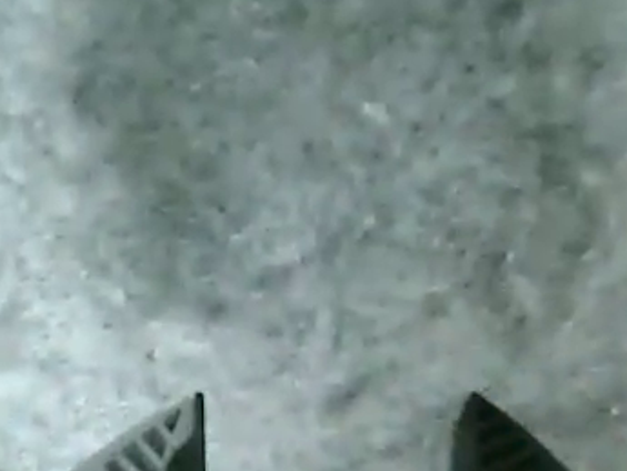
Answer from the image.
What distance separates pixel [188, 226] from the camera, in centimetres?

Close to 12.4 cm.

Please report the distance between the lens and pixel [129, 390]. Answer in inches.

It's roughly 5.4 in from the lens.

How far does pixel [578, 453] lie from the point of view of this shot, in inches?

Approximately 6.2 in.

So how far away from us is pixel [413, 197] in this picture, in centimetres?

Maybe 12.6 cm.

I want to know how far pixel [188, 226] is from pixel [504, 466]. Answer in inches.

I'd say 2.2 in.

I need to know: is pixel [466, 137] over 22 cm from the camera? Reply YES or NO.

NO

